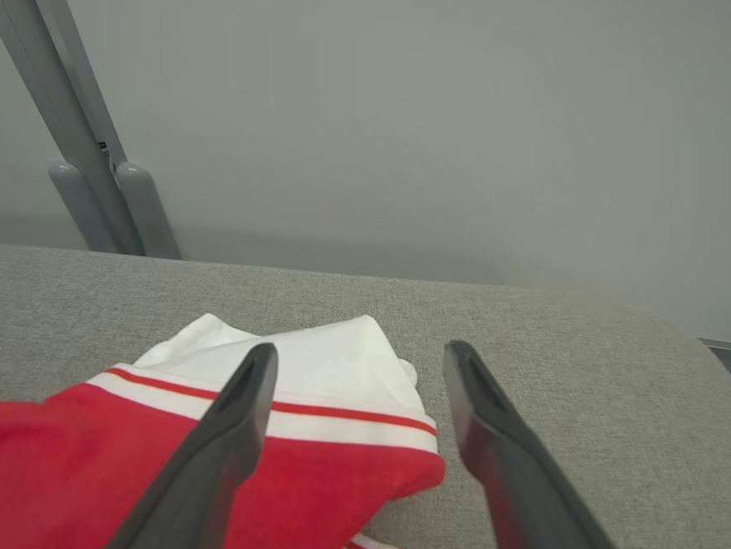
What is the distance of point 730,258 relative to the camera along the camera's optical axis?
0.516 metres

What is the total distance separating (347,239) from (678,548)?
0.433m

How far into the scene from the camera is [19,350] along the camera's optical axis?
7.36 inches

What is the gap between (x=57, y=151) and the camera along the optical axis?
0.455 metres

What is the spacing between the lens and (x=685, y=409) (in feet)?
0.714

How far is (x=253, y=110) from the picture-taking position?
410 millimetres

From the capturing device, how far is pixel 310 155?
446mm

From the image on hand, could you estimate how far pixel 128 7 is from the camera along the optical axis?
0.343m

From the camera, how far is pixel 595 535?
59mm

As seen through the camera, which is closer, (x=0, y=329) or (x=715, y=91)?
(x=0, y=329)

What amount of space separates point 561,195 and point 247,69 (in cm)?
34.6

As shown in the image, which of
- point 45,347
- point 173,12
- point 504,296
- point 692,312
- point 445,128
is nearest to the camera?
point 45,347

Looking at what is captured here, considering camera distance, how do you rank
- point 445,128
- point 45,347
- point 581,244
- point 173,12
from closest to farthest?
point 45,347
point 173,12
point 445,128
point 581,244

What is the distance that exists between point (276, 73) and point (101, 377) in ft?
1.027

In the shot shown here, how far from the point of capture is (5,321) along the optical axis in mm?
197

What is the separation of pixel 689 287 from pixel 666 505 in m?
0.492

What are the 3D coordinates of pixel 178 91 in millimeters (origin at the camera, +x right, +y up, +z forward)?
(-182, 177, 399)

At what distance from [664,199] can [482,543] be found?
0.446 meters

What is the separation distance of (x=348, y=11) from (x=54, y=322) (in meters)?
0.307

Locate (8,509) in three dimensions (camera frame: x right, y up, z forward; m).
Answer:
(-0.112, -0.073, 0.121)

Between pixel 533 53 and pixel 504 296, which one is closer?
pixel 504 296

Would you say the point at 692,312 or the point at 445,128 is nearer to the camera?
the point at 445,128

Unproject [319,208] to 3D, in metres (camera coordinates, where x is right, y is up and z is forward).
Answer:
(-0.056, 0.078, 0.504)
